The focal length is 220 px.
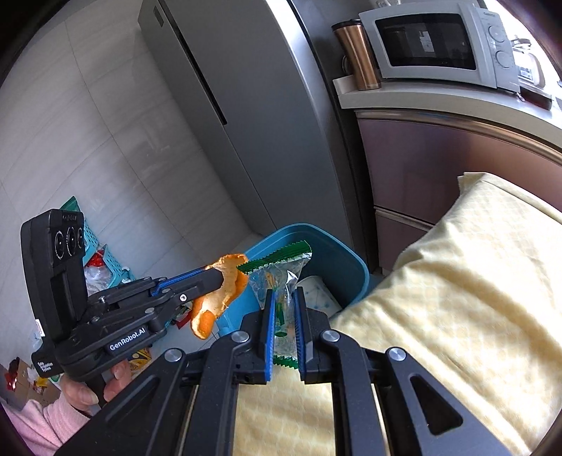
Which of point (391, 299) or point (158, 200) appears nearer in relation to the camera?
point (391, 299)

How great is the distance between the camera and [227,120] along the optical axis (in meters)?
0.737

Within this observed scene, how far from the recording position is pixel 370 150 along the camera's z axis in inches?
20.18

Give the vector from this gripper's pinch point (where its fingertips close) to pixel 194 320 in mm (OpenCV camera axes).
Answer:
(-73, 26, 28)

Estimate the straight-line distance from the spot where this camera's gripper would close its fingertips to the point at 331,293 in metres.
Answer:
0.246

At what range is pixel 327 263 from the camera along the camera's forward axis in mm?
328

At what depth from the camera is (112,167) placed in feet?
2.884

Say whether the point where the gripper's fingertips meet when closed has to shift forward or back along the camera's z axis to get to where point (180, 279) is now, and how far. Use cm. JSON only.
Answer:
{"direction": "forward", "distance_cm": 2.6}

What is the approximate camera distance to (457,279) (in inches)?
5.12

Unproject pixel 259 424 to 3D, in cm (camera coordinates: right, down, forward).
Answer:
(-1.7, 13.2, 11.5)

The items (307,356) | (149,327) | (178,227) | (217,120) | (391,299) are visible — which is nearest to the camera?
(307,356)

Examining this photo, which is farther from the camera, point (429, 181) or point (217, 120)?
point (217, 120)

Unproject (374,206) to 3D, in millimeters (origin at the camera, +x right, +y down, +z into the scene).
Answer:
(302, -120, 654)

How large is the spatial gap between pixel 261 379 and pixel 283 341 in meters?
0.046

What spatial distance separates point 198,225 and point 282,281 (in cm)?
134.9

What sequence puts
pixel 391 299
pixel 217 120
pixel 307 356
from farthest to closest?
1. pixel 217 120
2. pixel 391 299
3. pixel 307 356

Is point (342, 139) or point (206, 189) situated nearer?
point (342, 139)

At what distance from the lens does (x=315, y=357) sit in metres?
0.068

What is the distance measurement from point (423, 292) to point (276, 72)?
558 mm

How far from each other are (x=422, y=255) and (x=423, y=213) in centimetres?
45.3

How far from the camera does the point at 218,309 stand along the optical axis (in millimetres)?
172

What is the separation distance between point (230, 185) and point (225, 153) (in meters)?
0.288

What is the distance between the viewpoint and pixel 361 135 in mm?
497

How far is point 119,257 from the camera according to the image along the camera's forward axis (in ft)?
3.466

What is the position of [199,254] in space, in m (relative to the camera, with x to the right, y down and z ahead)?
(-0.574, 0.077, 1.412)

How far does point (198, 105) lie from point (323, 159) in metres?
0.696

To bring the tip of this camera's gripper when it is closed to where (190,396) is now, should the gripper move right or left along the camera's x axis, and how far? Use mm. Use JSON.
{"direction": "left", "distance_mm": 33}
